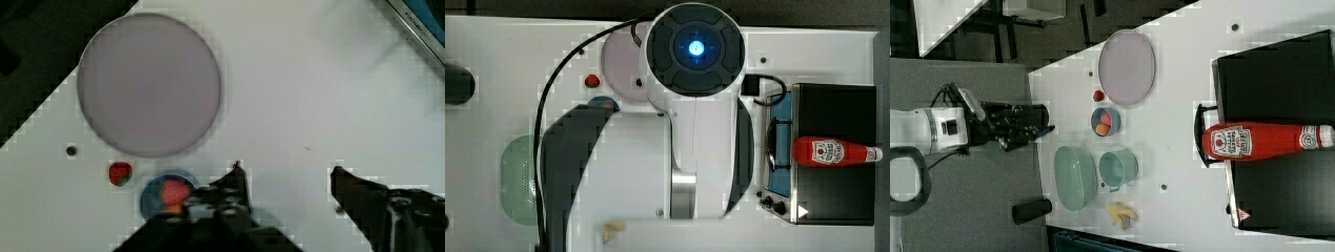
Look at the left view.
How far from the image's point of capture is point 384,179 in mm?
537

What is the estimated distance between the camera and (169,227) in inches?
3.92

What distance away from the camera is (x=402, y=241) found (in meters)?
0.117

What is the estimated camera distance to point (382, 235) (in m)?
0.129

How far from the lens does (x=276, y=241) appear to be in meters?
0.084
